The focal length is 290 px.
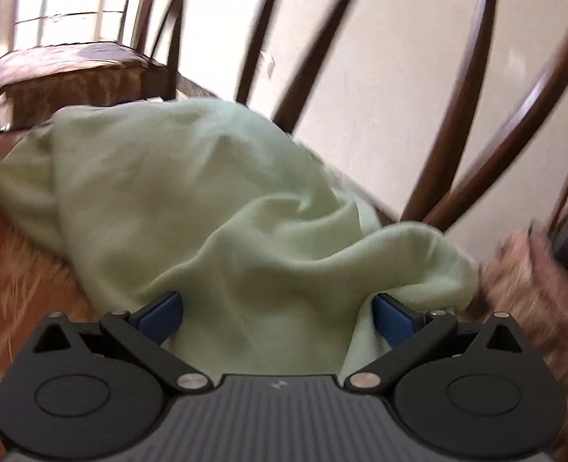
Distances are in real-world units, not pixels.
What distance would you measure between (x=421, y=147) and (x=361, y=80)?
34.8 centimetres

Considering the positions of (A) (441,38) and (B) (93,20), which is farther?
(B) (93,20)

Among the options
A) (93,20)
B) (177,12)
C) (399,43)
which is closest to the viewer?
(177,12)

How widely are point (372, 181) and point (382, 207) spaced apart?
11.3 centimetres

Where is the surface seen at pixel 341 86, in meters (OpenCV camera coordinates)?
(0.236, -0.586, 1.091)

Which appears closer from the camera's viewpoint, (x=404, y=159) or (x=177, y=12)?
(x=177, y=12)

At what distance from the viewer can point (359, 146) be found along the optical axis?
1146 millimetres

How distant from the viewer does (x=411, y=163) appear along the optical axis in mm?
1022

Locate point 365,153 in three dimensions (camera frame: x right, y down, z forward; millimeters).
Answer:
(330, -314, 1145)

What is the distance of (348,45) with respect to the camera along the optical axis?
0.992m

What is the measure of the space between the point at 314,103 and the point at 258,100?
37.6 centimetres

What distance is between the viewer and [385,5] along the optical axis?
812mm

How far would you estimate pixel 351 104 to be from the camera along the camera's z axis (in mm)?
1094

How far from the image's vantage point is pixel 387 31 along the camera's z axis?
85.6cm

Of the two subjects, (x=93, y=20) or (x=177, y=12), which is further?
(x=93, y=20)

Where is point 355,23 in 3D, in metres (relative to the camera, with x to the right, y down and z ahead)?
(0.284, -0.801, 0.925)

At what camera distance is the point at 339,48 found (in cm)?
102.0

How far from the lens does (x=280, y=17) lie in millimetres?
1138

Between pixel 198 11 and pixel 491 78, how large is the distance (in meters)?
1.714

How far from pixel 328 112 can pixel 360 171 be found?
0.938 feet

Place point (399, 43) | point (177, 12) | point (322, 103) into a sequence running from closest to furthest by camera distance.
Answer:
point (177, 12) → point (399, 43) → point (322, 103)

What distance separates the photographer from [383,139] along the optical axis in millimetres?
1065

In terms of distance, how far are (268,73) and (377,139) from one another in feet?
2.155
